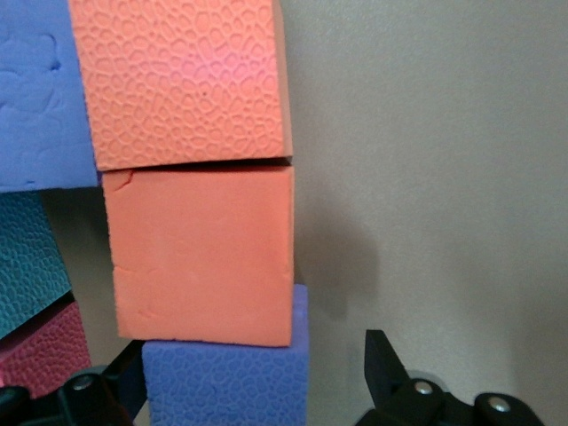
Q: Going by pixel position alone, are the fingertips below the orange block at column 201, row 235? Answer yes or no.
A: Yes.
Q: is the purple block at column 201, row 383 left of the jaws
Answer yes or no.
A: Yes.
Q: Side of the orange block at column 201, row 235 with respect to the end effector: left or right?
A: Left.
